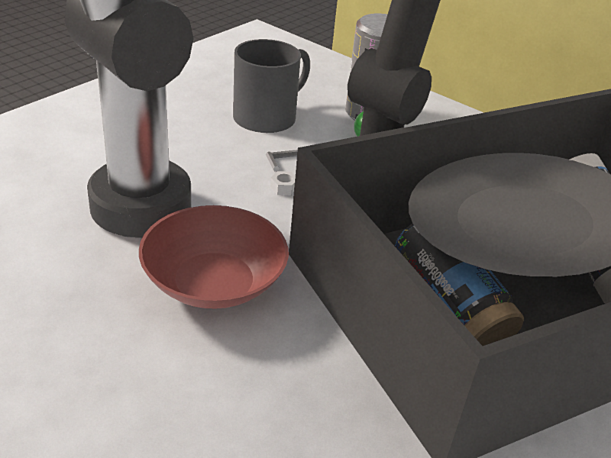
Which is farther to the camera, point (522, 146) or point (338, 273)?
point (522, 146)

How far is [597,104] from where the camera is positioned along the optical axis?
0.765m

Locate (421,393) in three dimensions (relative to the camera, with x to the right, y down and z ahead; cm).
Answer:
(8.4, 11.8, 52.3)

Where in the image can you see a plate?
(518,214)

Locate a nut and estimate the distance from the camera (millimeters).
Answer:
(282, 183), 770 millimeters

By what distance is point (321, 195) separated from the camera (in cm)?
60.4

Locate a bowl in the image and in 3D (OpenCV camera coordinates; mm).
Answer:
(213,255), at (-86, 25, 684)

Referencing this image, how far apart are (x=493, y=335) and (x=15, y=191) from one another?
1.611 feet

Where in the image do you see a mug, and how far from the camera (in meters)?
[267,85], 0.838 meters

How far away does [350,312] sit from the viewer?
1.975 ft

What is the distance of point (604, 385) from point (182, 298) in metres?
0.339

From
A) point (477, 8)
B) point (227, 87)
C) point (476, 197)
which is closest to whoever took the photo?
point (476, 197)

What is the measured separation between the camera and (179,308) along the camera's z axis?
0.632 metres

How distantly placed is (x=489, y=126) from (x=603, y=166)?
0.111 meters

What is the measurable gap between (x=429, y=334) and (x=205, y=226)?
273mm

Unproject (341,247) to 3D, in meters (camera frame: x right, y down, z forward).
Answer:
(0.029, 0.015, 0.593)

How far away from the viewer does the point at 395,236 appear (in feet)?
2.401

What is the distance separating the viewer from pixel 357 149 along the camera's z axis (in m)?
0.649

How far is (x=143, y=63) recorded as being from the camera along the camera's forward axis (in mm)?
599

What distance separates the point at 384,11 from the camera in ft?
4.161

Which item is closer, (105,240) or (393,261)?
(393,261)
